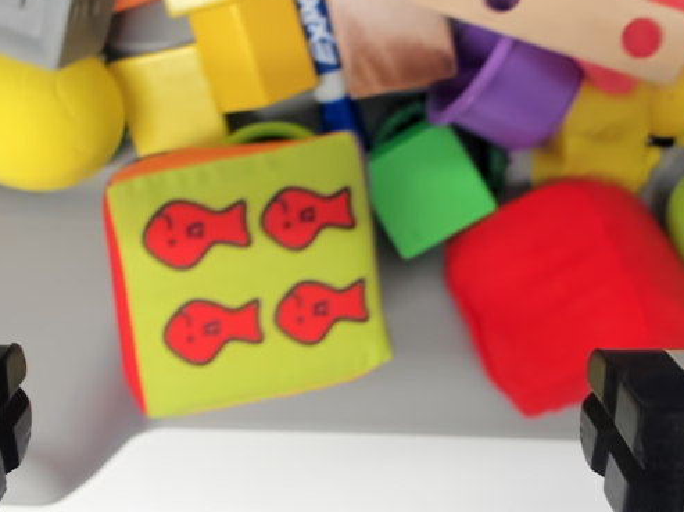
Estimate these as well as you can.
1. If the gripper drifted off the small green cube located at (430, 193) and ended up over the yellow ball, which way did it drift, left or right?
Left.
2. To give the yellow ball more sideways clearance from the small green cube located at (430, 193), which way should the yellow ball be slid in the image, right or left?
Left.
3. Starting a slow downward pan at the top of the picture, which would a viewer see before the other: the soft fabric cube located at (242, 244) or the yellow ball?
The yellow ball.
